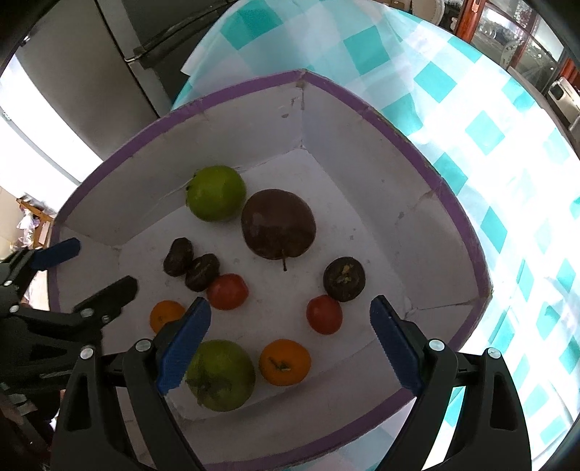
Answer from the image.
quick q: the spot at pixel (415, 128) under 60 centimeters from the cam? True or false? True
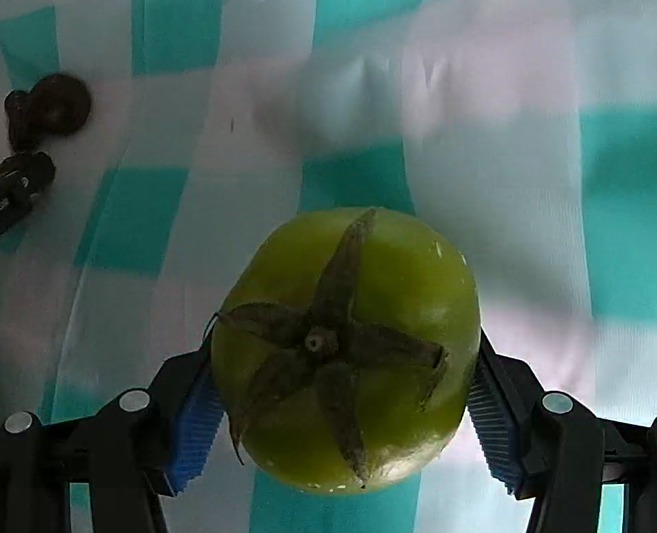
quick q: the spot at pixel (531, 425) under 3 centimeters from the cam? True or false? False
